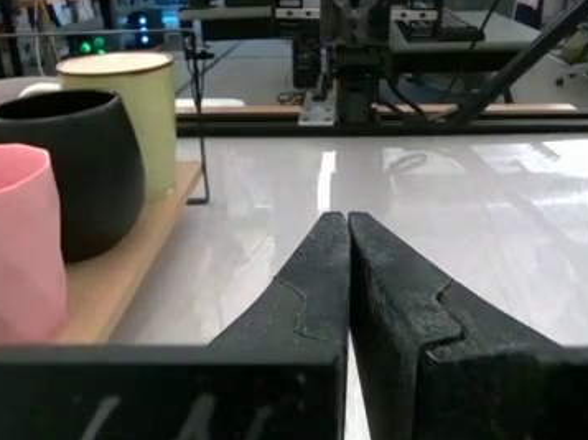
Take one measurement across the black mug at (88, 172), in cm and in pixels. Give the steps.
Real span ≈ 12.2 cm
Endpoints: (39, 94), (126, 232)
Span in pixels = √((126 − 39)² + (232 − 94)²) = 163 px
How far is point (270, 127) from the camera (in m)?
0.789
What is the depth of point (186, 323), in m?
0.381
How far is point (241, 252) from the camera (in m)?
0.472
